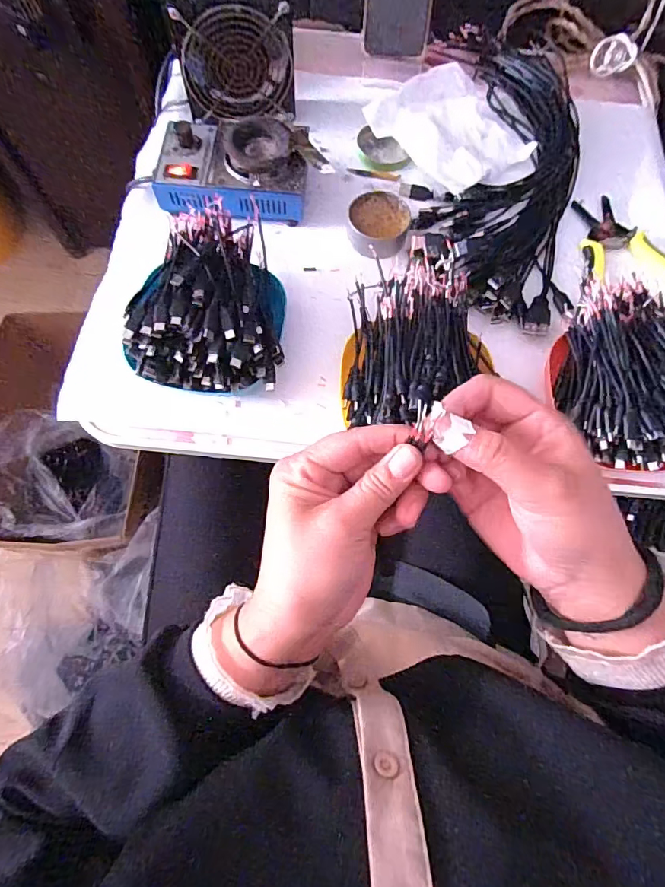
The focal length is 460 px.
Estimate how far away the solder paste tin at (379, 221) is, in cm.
49.0
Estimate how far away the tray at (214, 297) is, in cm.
42.5
